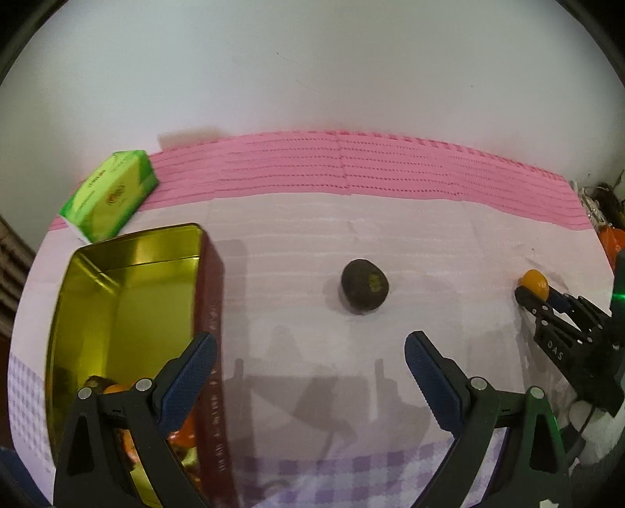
From the camera's viewpoint, the farther of pixel column 219, row 306 and the table near column 297, row 235 is the table near column 297, row 235.
Of the two, pixel column 493, row 383 and pixel column 508, row 310, the one nearest the camera is pixel column 493, row 383.
In this image, the depth of pixel column 241, row 317 is roughly 0.18 m.
